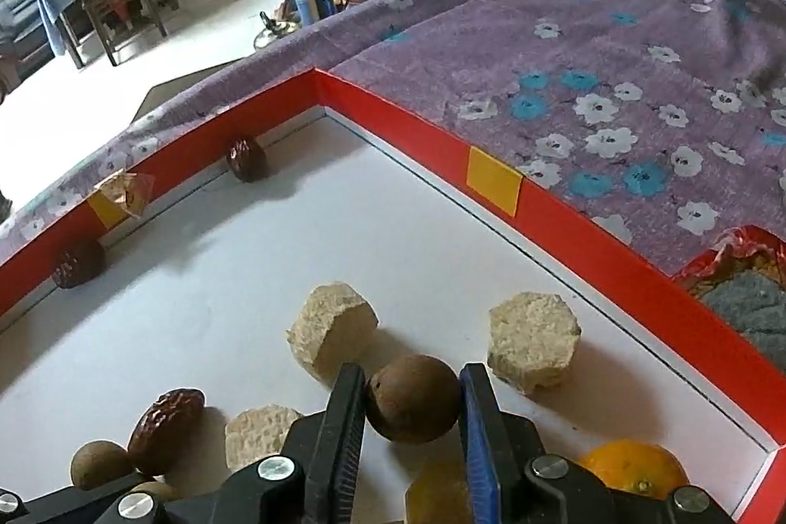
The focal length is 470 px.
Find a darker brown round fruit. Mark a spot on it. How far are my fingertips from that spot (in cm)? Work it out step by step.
Where the fingertips would meet: pixel (408, 390), depth ≈ 12.9 cm
Darker brown round fruit: pixel (413, 401), depth ≈ 10.6 cm
Ahead = object depth - fingertip depth = 10.6 - 12.9 = -2.3 cm
Right of the fingertips ≈ 0.1 cm
Down from the fingertips ≈ -0.4 cm
Straight-line distance = √(ahead² + right² + down²) = √((-2.3)² + 0.1² + (-0.4)²) = 2.3 cm
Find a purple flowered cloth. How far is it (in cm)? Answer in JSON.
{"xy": [665, 113], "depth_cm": 20.8}
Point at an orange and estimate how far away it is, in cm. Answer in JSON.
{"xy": [628, 466], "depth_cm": 9.0}
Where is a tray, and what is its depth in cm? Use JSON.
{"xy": [375, 199], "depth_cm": 19.1}
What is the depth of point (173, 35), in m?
2.40
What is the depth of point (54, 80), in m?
2.53
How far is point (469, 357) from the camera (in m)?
0.14
